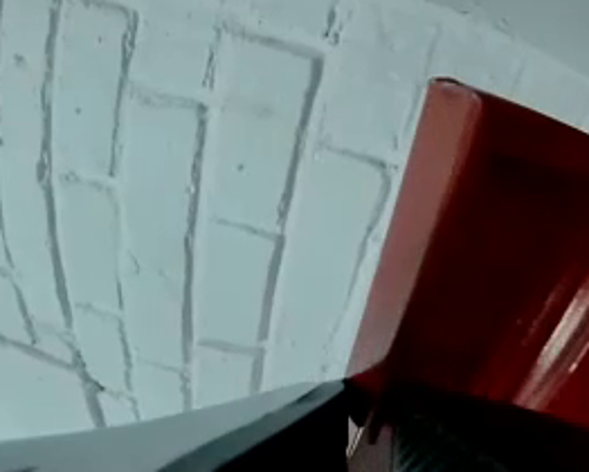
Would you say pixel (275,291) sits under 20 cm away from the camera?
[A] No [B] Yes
A
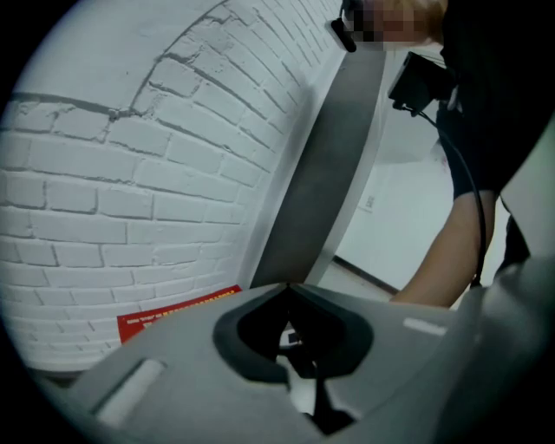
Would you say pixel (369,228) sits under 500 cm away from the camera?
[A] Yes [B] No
A
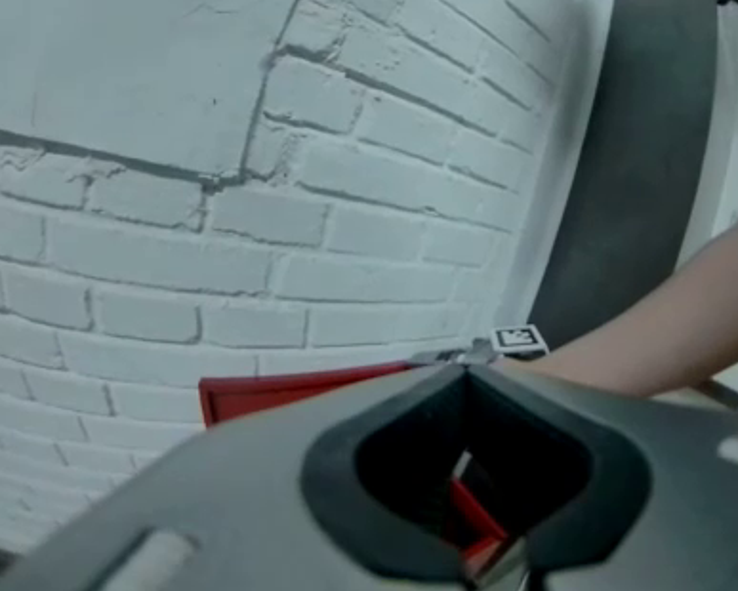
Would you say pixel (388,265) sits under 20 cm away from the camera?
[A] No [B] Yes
A
